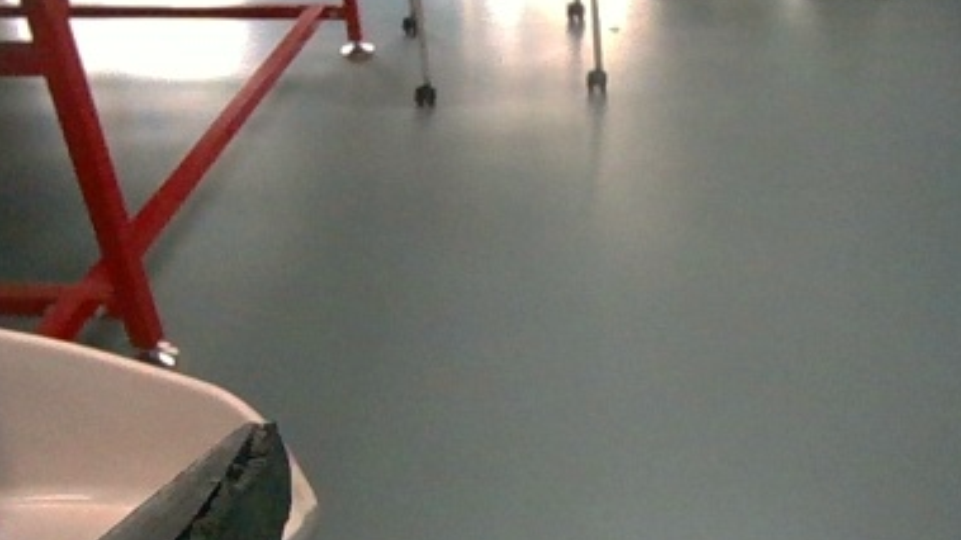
How far does the tray @ column 29, row 414 sit from the gripper fingertips? Roughly is fine. Tell me briefly.
Around 24 centimeters, I'd say.
